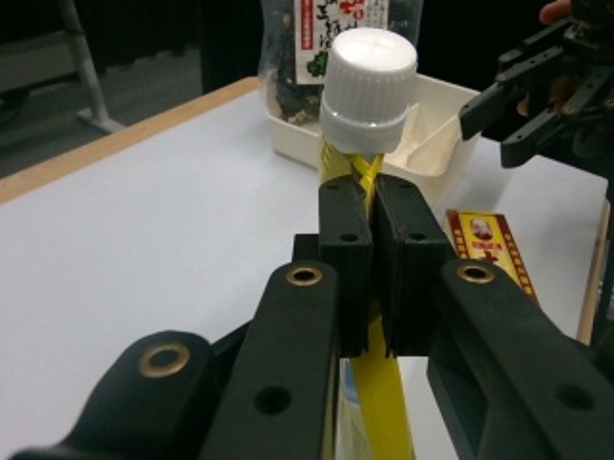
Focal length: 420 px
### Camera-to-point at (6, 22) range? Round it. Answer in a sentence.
The camera depth at the point at (6, 22) is 1.7 m.

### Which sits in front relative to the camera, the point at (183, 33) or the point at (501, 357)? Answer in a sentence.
Comparing the point at (183, 33) with the point at (501, 357), the nearer to the camera is the point at (501, 357).

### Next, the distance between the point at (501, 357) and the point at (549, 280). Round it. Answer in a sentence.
The real-world distance between the point at (501, 357) and the point at (549, 280) is approximately 0.4 m.

